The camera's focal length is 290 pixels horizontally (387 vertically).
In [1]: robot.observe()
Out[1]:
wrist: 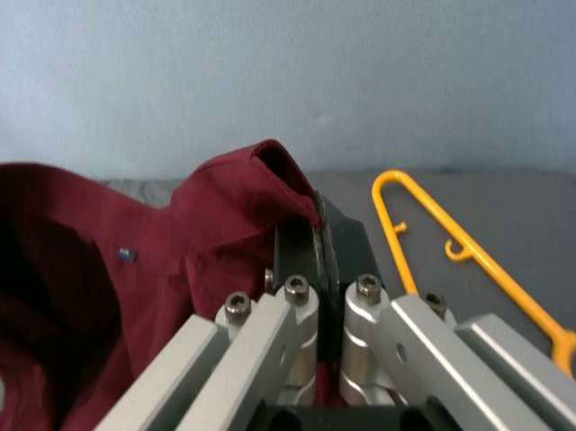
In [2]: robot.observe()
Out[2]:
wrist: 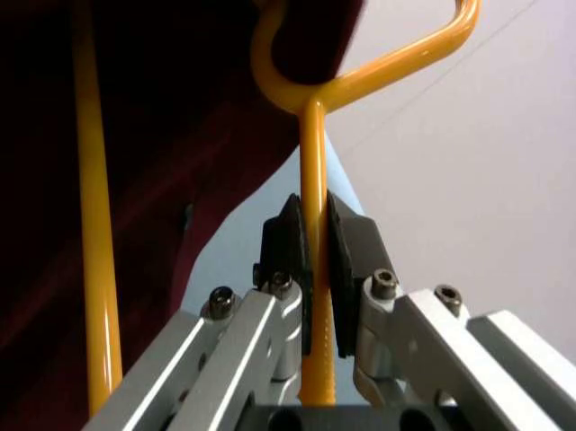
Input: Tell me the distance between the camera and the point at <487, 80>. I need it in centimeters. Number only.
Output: 56.8
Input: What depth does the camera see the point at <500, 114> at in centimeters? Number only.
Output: 54.9
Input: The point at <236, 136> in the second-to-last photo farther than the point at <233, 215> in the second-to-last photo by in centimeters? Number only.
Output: 36.6
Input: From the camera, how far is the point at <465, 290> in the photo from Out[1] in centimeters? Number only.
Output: 27.6
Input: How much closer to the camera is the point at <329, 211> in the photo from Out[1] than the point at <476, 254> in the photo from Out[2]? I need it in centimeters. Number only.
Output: 39.3
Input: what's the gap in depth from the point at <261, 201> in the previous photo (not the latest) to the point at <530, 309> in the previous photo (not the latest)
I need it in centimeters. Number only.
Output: 12.3
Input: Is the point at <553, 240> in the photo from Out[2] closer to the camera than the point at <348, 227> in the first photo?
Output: Nope.
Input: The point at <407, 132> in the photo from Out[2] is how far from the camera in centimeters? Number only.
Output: 60.0
